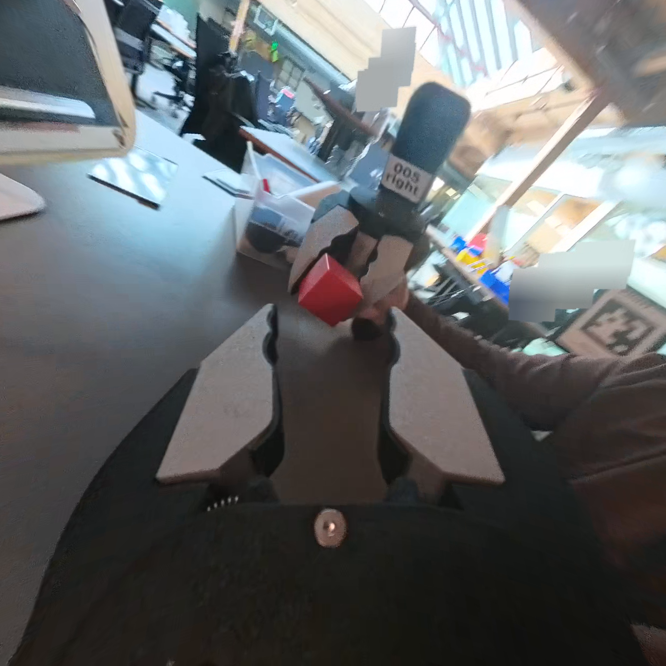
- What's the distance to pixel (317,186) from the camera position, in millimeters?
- 472 millimeters
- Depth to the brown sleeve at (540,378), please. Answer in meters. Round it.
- 0.39 meters
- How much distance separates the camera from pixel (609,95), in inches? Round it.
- 126 inches
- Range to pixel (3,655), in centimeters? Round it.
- 9 centimeters
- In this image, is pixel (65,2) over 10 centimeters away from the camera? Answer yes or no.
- yes
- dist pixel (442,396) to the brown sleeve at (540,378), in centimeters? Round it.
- 40 centimeters
